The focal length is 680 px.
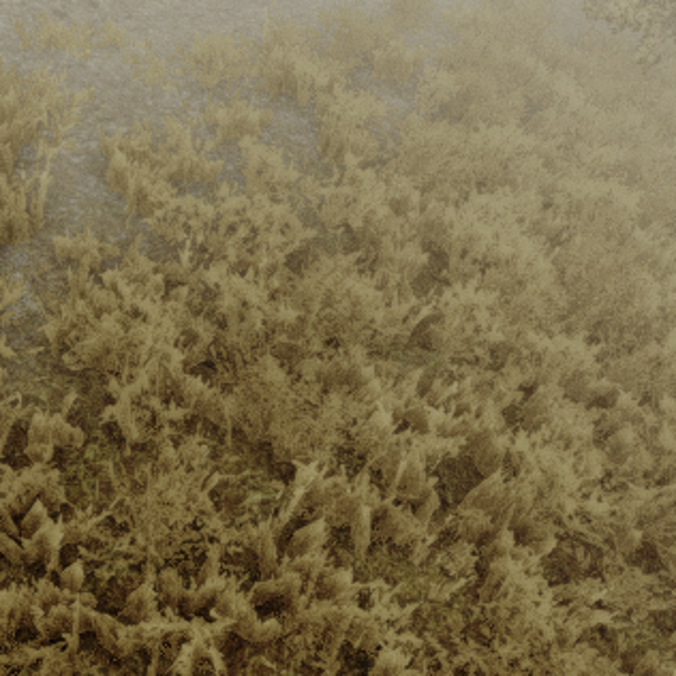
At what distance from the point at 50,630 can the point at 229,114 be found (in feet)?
13.1

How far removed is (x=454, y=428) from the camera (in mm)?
4226

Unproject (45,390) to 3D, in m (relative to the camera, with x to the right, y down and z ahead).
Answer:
(-1.66, 0.29, 3.82)

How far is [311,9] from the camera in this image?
7.85 m

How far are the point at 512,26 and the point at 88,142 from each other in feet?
17.3

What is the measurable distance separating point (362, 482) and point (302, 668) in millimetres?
919

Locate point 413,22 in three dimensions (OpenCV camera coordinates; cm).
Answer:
(90, -381, 815)

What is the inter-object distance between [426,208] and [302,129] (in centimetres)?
136

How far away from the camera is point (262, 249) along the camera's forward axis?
4.66m

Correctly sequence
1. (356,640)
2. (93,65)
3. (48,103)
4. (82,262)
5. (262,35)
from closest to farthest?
(356,640) → (82,262) → (48,103) → (93,65) → (262,35)

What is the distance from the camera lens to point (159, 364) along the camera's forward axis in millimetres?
3918

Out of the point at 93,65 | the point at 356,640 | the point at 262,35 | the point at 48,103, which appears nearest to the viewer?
the point at 356,640

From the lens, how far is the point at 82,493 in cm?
353

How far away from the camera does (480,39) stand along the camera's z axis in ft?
23.6

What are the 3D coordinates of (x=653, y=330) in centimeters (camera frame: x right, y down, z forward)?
(245, -7, 543)

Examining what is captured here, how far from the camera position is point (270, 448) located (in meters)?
4.02

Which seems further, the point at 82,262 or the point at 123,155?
the point at 123,155

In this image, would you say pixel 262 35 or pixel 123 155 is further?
pixel 262 35

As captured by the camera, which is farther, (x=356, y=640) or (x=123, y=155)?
(x=123, y=155)

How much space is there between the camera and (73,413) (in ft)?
12.5

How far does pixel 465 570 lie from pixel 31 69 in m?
5.09

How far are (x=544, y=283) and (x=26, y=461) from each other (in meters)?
3.50

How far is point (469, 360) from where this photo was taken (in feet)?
15.7
